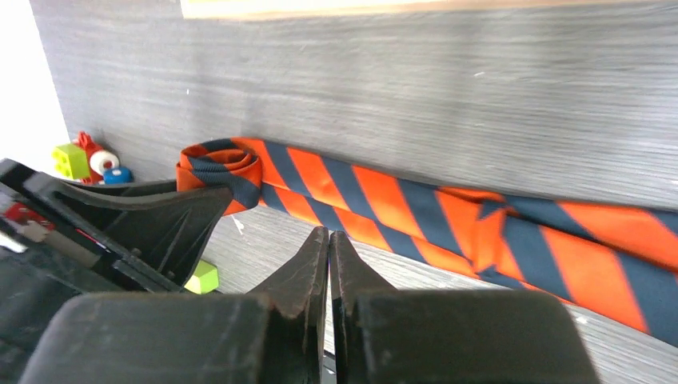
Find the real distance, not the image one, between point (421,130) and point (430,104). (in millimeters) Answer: 15 mm.
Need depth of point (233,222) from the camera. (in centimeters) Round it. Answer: 33 cm.
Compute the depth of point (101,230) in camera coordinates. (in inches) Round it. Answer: 7 in.
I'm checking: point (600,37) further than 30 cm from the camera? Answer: No.
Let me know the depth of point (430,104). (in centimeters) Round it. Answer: 20 cm.
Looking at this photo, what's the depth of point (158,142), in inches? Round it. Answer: 14 in.
